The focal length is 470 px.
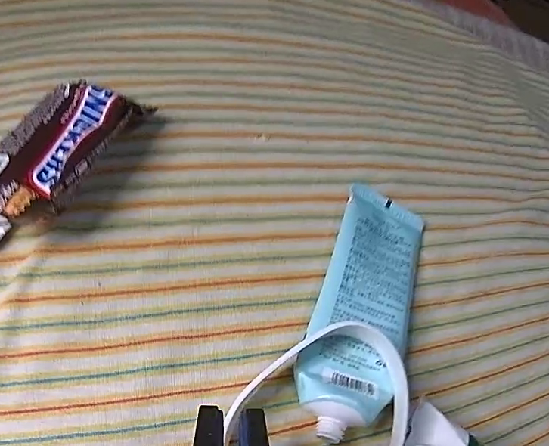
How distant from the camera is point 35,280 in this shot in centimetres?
14.7

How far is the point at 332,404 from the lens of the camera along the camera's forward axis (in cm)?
13.9

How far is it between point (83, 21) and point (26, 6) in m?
0.041

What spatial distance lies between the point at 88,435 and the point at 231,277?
7.5 cm

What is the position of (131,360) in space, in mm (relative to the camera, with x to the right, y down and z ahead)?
(-47, 44, 143)

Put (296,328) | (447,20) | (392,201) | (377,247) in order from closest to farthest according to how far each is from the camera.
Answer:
(296,328)
(377,247)
(392,201)
(447,20)

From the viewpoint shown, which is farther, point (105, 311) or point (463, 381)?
point (463, 381)

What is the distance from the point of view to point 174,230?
6.81 inches

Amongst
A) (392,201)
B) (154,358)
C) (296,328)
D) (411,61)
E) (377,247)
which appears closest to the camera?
(154,358)

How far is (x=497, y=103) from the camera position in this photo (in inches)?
11.82

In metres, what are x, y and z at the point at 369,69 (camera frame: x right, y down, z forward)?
(0.058, -0.093, 0.267)

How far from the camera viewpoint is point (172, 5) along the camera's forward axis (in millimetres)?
248

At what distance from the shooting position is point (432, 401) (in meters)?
0.165

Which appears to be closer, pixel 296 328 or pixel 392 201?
pixel 296 328

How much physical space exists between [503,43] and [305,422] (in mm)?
385

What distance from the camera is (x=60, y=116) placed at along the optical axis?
0.174 m

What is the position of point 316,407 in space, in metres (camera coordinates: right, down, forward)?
(0.014, 0.059, 0.141)

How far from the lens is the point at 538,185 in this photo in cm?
26.5

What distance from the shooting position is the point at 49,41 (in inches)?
8.36

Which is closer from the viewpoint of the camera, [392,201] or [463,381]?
[463,381]

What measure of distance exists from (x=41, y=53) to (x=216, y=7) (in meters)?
0.105

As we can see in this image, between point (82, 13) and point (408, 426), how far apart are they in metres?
0.257

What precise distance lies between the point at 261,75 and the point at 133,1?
90 mm
